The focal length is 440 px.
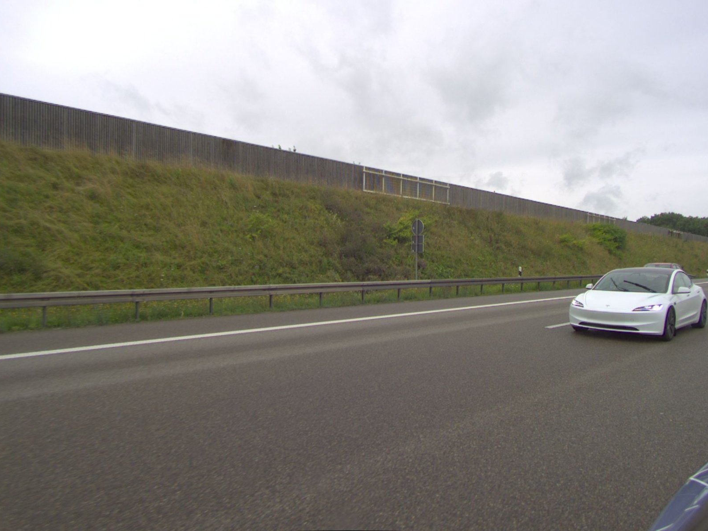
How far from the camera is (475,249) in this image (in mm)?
30979

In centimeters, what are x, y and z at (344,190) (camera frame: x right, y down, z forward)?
(-68, -487, 2950)

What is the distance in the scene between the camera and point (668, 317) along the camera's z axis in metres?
8.56

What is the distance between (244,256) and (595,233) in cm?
4813

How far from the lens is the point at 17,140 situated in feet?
63.4

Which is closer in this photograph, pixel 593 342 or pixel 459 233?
pixel 593 342

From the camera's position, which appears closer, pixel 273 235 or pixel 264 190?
pixel 273 235

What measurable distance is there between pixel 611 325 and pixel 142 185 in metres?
19.1

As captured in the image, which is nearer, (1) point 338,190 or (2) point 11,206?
(2) point 11,206

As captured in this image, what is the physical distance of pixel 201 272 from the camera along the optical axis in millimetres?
16852

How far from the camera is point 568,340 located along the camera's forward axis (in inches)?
338

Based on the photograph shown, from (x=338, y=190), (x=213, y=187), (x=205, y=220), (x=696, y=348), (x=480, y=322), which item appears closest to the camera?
(x=696, y=348)

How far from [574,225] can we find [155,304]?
51.4 m

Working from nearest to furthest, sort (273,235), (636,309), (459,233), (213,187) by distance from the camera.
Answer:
1. (636,309)
2. (273,235)
3. (213,187)
4. (459,233)

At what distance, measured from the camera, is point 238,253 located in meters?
18.6

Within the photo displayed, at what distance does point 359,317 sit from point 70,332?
662cm

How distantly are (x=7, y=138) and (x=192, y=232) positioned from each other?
8700mm

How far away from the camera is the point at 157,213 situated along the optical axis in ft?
60.8

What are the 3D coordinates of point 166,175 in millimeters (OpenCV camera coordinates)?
(-9271, -4263, 21560)

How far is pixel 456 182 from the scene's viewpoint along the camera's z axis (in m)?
40.6

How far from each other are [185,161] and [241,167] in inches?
155

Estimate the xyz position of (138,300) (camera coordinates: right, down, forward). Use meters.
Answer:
(-5.64, 0.87, 11.44)

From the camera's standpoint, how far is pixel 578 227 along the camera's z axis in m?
51.2
